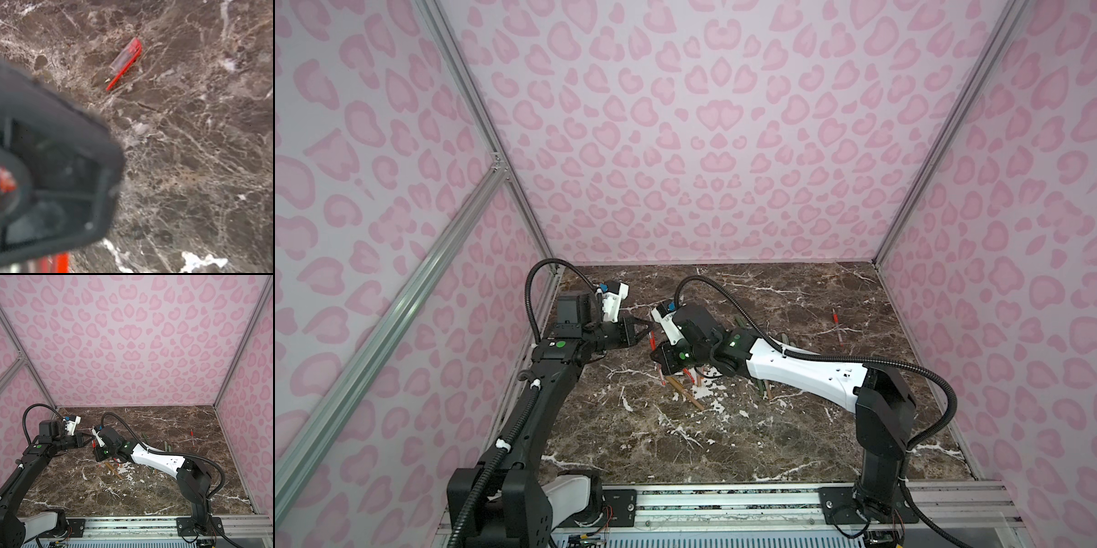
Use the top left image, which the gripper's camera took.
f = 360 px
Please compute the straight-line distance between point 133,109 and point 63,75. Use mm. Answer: 83
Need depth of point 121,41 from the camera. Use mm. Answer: 364
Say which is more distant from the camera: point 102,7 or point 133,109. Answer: point 102,7
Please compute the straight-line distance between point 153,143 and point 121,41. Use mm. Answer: 108
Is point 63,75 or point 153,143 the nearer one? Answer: point 153,143
